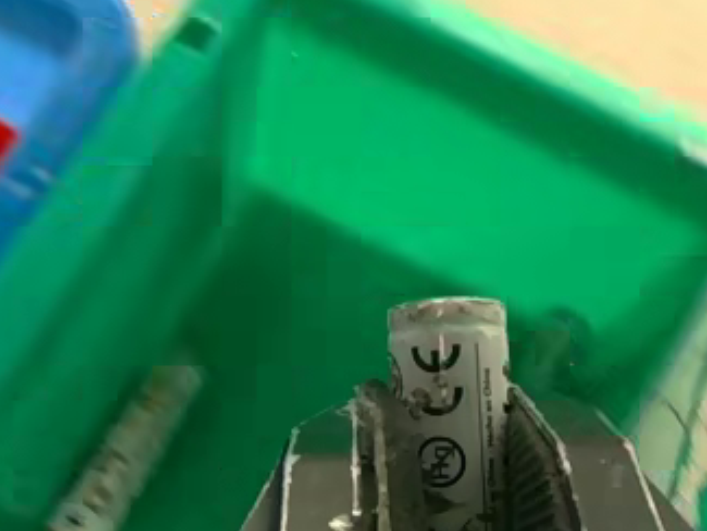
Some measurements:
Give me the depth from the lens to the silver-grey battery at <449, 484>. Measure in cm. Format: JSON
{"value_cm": 9.0}
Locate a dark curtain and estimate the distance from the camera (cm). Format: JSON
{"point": null, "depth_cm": null}
